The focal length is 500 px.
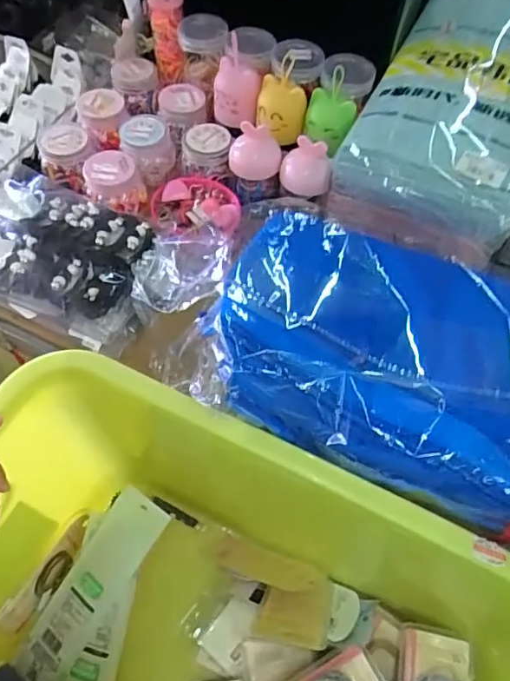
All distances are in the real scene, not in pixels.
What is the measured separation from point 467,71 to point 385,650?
0.584 meters

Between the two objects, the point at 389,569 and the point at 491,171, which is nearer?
the point at 491,171

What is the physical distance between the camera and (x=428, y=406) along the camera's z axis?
372mm

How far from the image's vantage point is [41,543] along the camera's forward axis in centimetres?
53.7

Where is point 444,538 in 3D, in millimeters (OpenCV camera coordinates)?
(136, 143, 357)

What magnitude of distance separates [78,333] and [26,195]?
175mm

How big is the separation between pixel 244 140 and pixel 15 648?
23.67 inches

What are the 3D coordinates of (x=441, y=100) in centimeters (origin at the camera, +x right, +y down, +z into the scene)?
(17.2, -22.1, 46.8)

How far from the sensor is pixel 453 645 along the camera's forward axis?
50.1cm

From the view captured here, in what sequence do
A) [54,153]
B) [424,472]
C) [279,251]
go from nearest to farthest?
[424,472]
[279,251]
[54,153]

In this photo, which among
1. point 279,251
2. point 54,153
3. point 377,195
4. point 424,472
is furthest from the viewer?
point 54,153

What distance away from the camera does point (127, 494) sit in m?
0.564

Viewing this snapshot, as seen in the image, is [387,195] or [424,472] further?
[387,195]

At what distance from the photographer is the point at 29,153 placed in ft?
1.773

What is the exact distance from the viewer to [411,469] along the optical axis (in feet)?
1.199

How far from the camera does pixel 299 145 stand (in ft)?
1.615

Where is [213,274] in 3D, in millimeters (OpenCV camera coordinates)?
(-34, -54, 403)

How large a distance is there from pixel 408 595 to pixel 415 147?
451mm

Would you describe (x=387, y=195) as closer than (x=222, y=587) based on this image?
Yes

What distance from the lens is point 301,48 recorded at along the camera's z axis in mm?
533

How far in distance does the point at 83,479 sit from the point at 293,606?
0.877 feet

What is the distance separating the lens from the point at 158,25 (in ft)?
1.885

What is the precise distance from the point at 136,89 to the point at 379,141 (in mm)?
313
